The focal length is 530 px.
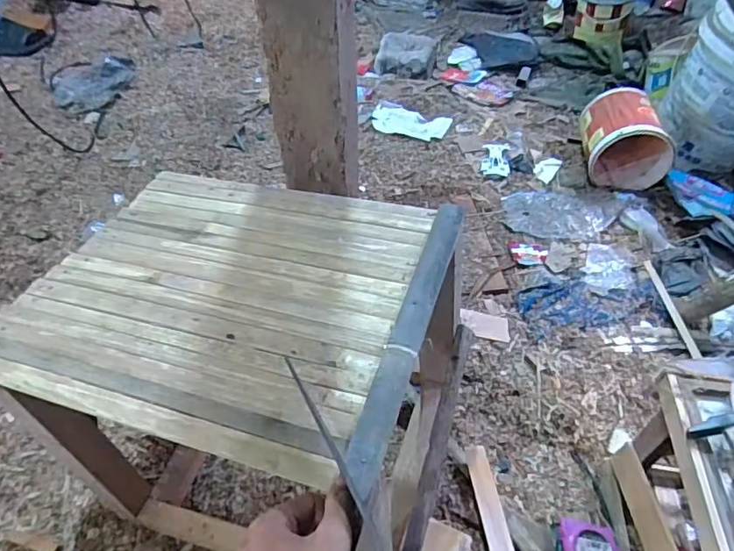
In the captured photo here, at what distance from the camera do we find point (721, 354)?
0.96 m

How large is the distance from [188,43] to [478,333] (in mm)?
1390

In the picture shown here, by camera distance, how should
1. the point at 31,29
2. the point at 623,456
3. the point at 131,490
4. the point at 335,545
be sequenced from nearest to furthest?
the point at 335,545
the point at 131,490
the point at 623,456
the point at 31,29

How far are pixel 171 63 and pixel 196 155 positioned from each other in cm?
49.9

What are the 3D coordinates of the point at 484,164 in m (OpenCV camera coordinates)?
(0.292, -0.275, 1.317)

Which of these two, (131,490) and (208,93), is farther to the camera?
(208,93)

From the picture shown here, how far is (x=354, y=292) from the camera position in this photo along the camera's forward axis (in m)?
0.51

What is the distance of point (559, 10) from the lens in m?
1.87

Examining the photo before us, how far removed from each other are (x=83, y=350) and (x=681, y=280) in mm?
1064

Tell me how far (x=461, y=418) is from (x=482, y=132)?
85.2 centimetres

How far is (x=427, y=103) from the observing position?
152.3cm

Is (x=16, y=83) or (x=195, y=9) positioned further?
(x=195, y=9)

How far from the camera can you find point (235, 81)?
62.25 inches

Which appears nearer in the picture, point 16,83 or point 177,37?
point 16,83

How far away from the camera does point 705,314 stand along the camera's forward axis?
988mm

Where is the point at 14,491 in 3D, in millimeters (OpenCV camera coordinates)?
(-490, 300, 736)

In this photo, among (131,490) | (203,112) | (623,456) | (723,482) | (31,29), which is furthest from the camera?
(31,29)

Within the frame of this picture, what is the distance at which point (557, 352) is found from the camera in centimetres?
94.7

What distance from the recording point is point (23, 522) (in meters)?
0.71

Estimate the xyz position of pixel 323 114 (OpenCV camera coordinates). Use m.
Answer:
(-0.057, -0.209, 0.690)

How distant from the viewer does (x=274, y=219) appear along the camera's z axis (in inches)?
23.71

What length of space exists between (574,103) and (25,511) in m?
1.55

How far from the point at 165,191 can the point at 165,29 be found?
1.43 m
